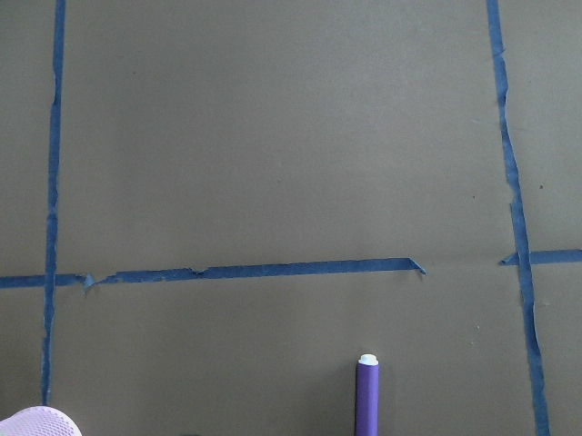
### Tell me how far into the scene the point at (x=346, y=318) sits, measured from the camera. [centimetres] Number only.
34.1

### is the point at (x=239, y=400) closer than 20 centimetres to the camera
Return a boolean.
False

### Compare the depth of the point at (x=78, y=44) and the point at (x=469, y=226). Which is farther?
point at (x=78, y=44)

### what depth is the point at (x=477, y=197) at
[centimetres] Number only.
34.8

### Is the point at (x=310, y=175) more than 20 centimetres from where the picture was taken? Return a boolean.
True

